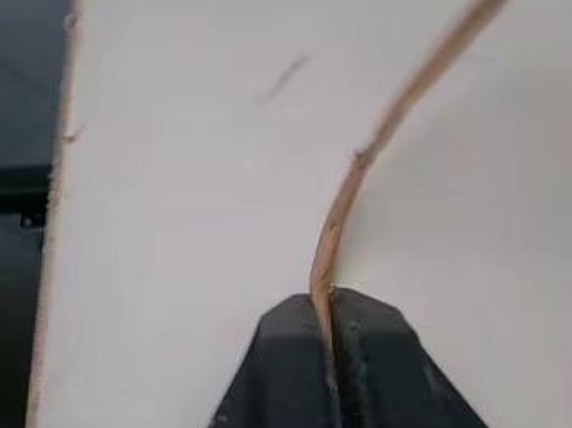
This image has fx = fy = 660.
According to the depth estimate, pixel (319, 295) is 10.4cm from the camera.
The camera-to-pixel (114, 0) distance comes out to 14.3cm.
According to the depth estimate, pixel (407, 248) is 11.0cm from the camera.
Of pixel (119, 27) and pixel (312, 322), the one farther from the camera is pixel (119, 27).
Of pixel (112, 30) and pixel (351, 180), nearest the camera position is pixel (351, 180).
